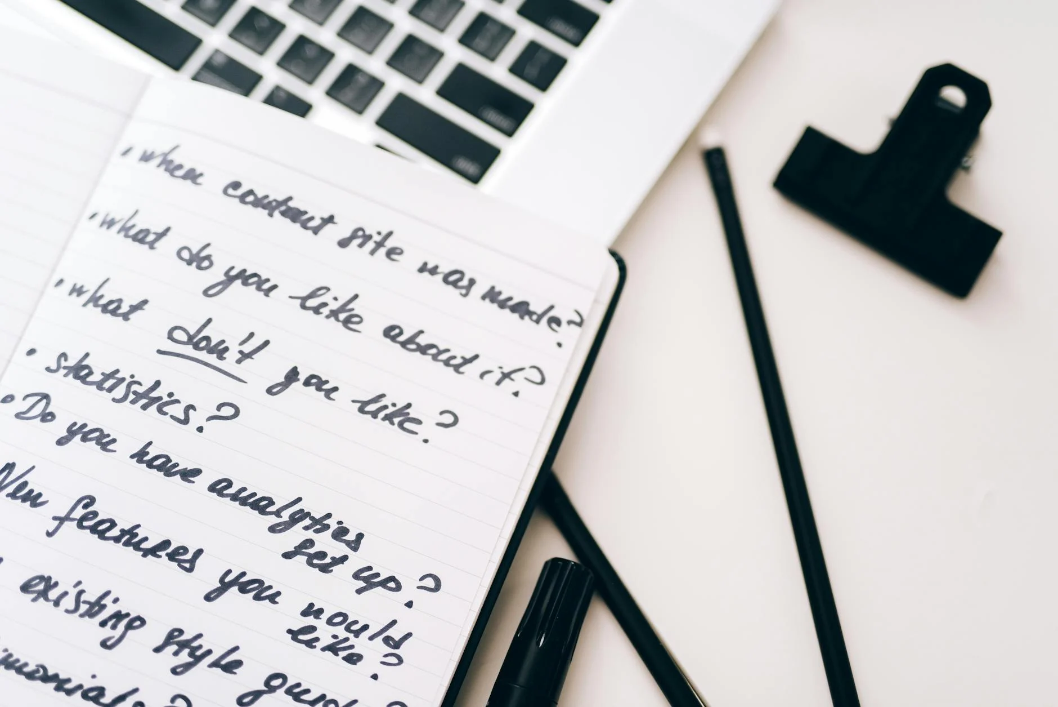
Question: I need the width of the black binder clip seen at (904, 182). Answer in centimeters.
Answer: 7.7 centimeters

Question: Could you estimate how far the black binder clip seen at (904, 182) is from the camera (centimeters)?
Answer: 32.0 centimeters

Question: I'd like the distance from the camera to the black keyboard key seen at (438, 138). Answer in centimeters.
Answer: 30.2 centimeters

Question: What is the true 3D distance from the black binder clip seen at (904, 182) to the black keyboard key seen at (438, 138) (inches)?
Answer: 6.4 inches

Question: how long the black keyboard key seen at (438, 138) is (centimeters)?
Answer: 3.9 centimeters

